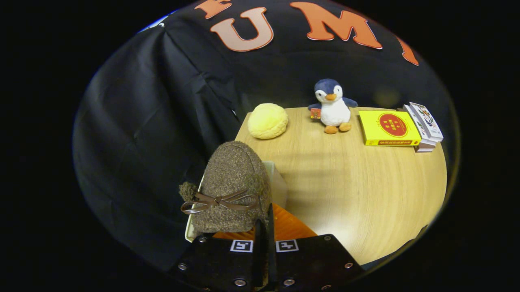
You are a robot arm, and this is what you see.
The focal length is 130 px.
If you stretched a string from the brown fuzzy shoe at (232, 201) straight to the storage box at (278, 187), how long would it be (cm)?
About 19.8 cm.
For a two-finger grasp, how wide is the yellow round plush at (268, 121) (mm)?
About 150 mm.
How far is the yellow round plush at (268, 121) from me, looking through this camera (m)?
About 0.483 m.
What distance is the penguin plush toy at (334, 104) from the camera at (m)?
About 0.393 m.
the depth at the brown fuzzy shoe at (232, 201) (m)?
About 0.119 m.
